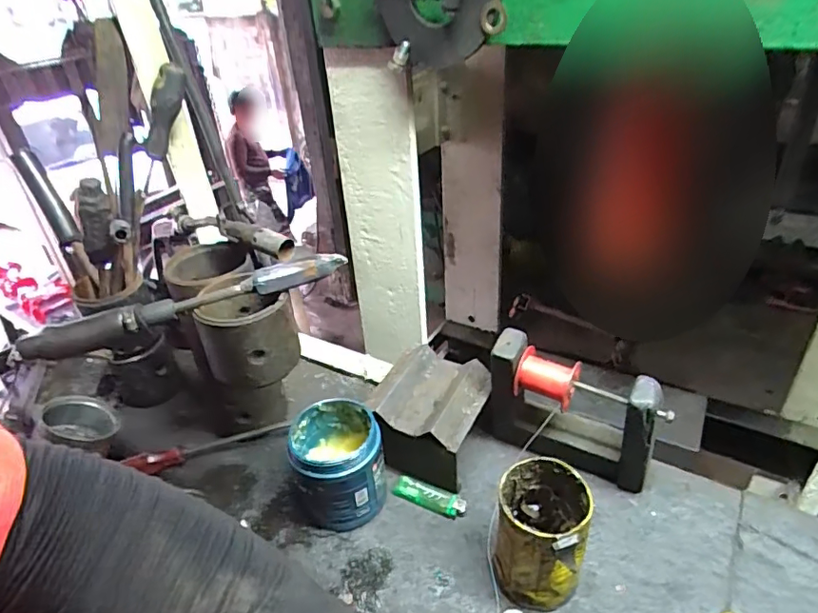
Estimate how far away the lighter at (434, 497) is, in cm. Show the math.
Endpoints: (394, 485), (466, 511)
Actual size ~ 8.1 cm
Size in pixels = sqrt((466 - 394)**2 + (511 - 485)**2) = 77 px
Focal length ~ 530 px
Depth = focal length * actual size / size in pixels = 530 * 8.1 / 77 = 55.8 cm
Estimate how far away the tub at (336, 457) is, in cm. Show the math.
Endpoints: (336, 398), (336, 531)
Actual size ~ 13.8 cm
Size in pixels = 531 - 398 = 133 px
Depth = focal length * actual size / size in pixels = 530 * 13.8 / 133 = 55.0 cm
